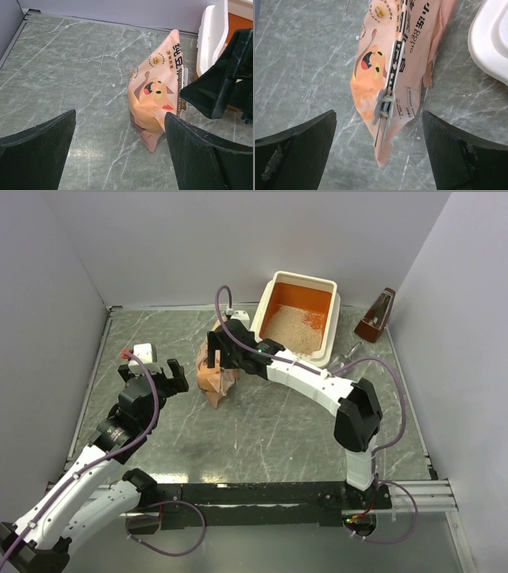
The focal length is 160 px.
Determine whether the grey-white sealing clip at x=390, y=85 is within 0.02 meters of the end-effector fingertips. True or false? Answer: False.
